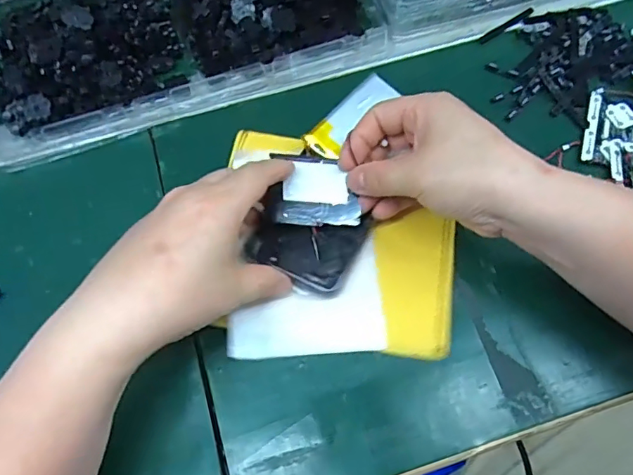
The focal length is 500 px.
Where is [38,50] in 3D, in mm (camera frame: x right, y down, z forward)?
(-223, -149, 402)

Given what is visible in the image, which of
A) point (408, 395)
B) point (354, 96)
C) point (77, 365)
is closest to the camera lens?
point (77, 365)

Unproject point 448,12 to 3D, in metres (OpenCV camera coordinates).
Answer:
(0.111, -0.189, 0.423)

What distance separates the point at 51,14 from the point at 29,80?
0.241 feet

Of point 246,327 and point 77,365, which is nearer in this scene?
point 77,365

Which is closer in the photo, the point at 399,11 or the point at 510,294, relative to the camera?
the point at 510,294

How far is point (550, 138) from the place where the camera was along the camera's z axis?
1.261ft

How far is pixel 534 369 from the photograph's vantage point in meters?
0.320

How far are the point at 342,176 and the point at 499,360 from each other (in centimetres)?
15.7

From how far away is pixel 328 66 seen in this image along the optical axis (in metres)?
0.429

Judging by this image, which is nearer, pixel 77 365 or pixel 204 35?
pixel 77 365

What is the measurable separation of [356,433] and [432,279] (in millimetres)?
113

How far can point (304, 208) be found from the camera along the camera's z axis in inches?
13.30

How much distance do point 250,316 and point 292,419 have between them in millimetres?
70

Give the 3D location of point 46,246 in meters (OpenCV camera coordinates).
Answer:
(-0.199, 0.006, 0.370)

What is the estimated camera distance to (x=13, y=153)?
0.397 metres

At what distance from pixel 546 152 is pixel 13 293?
1.328ft

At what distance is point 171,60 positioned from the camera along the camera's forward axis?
43.2cm

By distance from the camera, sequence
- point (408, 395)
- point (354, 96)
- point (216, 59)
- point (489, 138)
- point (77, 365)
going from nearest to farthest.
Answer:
point (77, 365)
point (489, 138)
point (408, 395)
point (354, 96)
point (216, 59)

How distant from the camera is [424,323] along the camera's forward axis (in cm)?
33.2

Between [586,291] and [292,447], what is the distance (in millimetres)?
200

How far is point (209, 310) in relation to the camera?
266 millimetres

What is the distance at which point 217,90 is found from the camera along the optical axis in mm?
415
